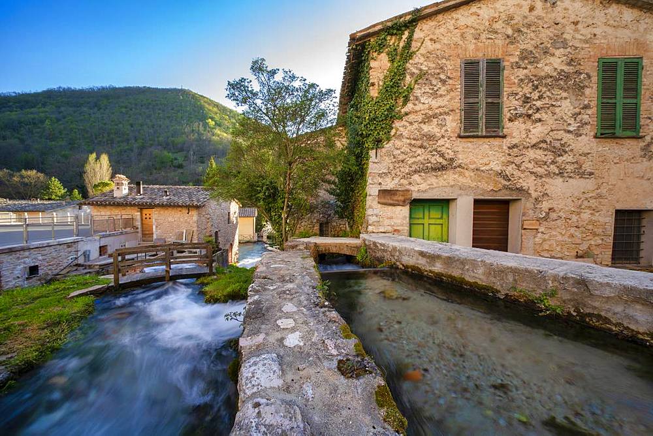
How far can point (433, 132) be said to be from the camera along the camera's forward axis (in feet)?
19.9

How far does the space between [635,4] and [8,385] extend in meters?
12.7

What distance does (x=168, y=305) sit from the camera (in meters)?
4.66

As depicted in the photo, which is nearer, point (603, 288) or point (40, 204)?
point (603, 288)

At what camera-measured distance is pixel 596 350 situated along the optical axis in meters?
2.18

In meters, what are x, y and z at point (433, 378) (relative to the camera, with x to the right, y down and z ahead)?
(0.85, 1.27, 1.98)

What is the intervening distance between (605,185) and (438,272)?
5462mm

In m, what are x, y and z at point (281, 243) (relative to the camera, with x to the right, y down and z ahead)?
(-1.38, 0.78, 7.62)

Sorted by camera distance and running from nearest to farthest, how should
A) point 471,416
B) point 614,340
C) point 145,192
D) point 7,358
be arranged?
point 471,416
point 614,340
point 7,358
point 145,192

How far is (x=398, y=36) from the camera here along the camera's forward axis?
6.02 meters

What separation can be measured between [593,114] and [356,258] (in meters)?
6.45

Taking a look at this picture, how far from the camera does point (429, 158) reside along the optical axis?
20.0ft

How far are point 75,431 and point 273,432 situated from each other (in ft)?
7.39

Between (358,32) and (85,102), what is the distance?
256 feet

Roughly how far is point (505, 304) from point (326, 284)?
7.39 feet

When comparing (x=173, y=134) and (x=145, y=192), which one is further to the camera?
(x=173, y=134)

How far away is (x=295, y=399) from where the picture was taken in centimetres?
128

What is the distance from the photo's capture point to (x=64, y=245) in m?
10.0

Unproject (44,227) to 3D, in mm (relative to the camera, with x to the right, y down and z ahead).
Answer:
(-13360, 449, 11875)

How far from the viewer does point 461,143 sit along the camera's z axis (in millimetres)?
6020

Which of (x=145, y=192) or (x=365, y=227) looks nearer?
(x=365, y=227)

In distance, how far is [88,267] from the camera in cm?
1034

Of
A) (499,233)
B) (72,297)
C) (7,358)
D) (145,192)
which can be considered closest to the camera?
(7,358)
